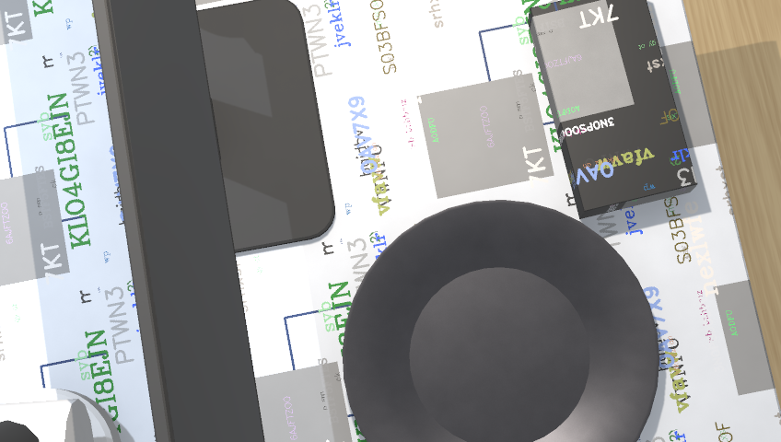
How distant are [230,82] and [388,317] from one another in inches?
9.82

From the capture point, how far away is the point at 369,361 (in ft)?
3.842

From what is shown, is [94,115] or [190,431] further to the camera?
[94,115]

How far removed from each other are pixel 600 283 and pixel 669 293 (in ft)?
0.202

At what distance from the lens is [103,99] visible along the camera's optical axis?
1232 mm

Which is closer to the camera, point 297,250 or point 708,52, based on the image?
point 297,250

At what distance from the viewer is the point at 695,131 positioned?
120.3 cm

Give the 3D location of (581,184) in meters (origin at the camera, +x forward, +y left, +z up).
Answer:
(1.159, -0.160, 0.030)

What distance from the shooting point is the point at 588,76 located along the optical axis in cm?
117.3

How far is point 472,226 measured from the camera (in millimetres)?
1184

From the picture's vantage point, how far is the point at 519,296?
3.885 feet

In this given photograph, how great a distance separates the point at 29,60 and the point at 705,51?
105.8 cm

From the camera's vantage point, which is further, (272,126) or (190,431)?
(272,126)

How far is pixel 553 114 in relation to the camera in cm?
119.7

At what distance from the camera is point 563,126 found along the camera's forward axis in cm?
116.7

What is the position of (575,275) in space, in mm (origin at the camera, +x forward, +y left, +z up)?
(1179, -157, -47)

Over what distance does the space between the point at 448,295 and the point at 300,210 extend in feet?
0.483

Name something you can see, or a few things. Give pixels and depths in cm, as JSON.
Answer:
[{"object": "plate", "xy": [500, 332], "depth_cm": 118.0}, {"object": "box", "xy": [611, 103], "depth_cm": 116.8}]
